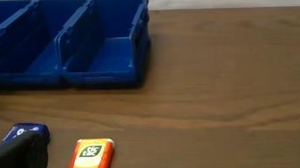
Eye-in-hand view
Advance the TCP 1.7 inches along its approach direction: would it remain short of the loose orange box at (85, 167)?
yep
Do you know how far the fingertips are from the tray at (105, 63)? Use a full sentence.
The tray at (105, 63) sits 14 inches from the gripper's fingertips.
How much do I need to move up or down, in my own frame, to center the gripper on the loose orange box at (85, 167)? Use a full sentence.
In the wrist view, the vertical jog that puts the tool tip in line with the loose orange box at (85, 167) is 6 inches down.
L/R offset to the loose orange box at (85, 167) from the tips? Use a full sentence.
To be in line with the loose orange box at (85, 167), the fingertips should slide 4 inches left.
